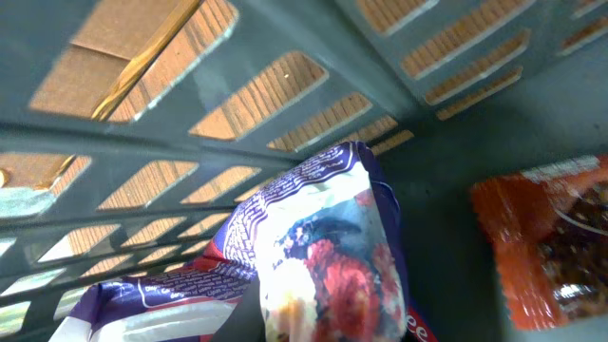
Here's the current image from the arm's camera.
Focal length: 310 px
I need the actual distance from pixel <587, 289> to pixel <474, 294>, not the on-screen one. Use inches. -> 1.4 in
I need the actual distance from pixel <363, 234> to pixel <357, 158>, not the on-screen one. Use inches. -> 0.8 in
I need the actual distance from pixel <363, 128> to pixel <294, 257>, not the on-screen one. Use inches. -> 1.8 in
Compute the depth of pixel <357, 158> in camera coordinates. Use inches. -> 3.0 in
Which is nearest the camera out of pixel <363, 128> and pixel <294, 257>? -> Pixel <294, 257>
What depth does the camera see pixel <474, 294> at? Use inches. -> 4.6 in
